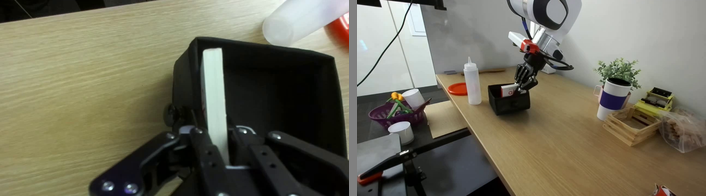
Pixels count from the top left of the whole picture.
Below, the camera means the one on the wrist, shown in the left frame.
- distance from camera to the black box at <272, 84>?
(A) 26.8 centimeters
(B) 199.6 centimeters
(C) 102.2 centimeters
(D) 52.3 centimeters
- A
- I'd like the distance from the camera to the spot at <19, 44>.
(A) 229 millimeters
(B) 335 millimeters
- A
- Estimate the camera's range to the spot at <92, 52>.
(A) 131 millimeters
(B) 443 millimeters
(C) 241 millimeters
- C
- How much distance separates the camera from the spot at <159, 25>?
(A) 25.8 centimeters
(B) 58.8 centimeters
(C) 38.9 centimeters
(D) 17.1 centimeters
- A
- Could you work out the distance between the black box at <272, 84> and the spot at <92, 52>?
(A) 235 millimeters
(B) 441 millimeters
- A
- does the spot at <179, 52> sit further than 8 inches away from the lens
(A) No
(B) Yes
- B
